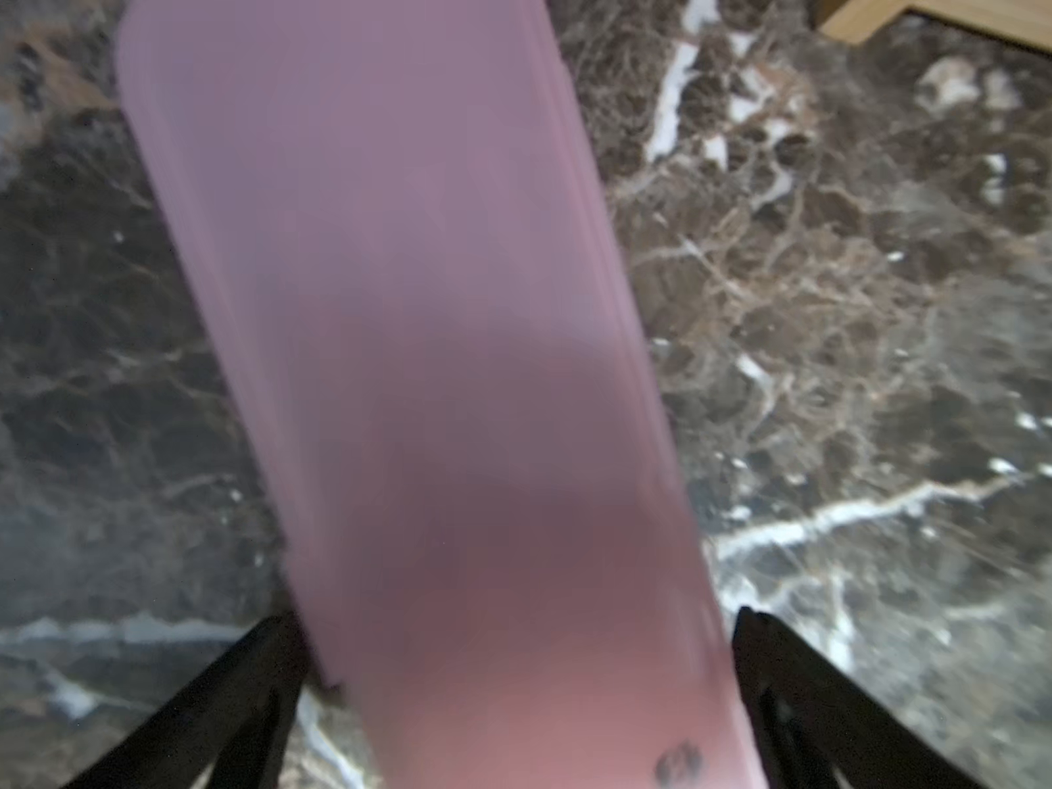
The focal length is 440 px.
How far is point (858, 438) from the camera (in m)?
0.111
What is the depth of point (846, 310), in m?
0.108
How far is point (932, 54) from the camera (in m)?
0.107
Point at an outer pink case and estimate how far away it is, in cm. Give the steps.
Location: (365, 149)
Edges: (255, 451), (642, 336)
Apparent size = sqrt((642 - 255)**2 + (451 - 336)**2) = 404 px
Actual size ~ 8.7 cm
Depth = focal length * actual size / apparent size = 440 * 8.7 / 404 = 9.5 cm
